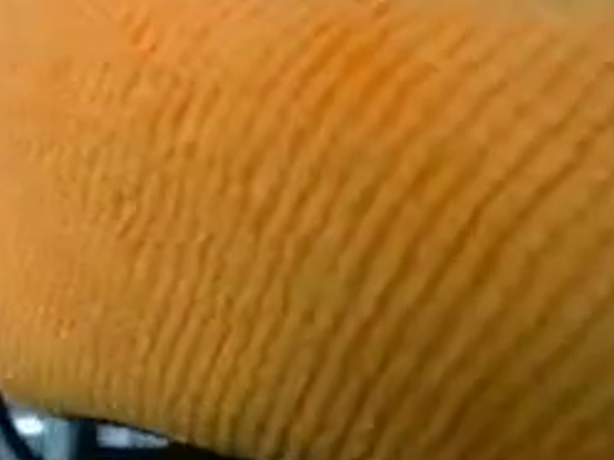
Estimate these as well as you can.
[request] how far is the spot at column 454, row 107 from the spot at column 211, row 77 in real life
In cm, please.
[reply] 2.0
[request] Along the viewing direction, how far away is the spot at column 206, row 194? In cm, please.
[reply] 6.7
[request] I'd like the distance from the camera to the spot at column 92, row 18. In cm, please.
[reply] 7.5
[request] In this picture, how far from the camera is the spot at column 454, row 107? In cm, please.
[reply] 6.4
